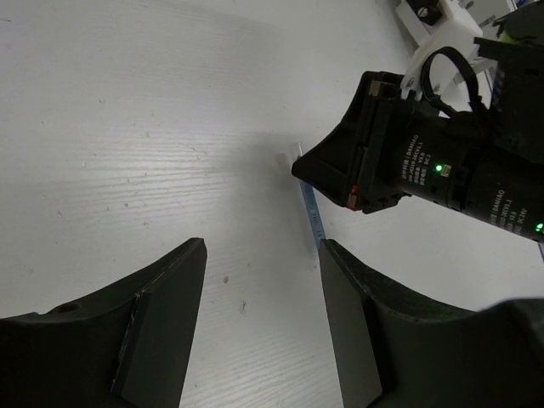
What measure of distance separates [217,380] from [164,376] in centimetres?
18.2

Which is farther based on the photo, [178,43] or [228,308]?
[178,43]

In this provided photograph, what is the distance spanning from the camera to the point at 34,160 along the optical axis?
0.743 feet

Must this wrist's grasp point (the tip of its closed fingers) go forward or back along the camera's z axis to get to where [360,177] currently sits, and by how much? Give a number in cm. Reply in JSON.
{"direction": "forward", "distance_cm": 8.7}

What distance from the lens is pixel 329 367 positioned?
1.011 ft

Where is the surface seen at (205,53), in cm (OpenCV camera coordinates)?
(-6.6, -14.7, 31.4)

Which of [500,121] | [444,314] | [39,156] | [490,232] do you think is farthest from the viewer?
[490,232]

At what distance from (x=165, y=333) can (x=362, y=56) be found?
436 mm

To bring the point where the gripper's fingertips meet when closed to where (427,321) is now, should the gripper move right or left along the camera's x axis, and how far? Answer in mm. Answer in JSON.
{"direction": "right", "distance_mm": 27}

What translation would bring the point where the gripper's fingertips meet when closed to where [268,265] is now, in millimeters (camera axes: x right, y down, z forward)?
(0, 35, 150)

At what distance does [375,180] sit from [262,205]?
11.3 centimetres

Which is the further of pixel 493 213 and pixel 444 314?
pixel 493 213

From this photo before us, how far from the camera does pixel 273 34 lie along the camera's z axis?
1.189 ft

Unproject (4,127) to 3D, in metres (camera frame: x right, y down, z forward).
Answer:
(-0.182, -0.055, 0.222)

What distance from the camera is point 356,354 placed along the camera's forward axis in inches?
3.31

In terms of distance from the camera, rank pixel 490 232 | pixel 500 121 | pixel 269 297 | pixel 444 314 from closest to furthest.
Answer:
pixel 444 314 < pixel 500 121 < pixel 269 297 < pixel 490 232

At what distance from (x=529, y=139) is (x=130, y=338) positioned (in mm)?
184

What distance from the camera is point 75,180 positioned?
0.776 feet

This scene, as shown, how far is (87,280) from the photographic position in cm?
22.7

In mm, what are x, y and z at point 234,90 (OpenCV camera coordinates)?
(-39, -115, 322)

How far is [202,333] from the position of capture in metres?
0.258

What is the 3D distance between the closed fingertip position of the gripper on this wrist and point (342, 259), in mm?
47

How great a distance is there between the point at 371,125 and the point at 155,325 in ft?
0.622

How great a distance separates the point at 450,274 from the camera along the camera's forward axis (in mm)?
428

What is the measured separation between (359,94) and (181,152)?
5.93 inches

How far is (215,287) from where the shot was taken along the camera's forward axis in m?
0.271

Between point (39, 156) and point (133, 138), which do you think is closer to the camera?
point (39, 156)
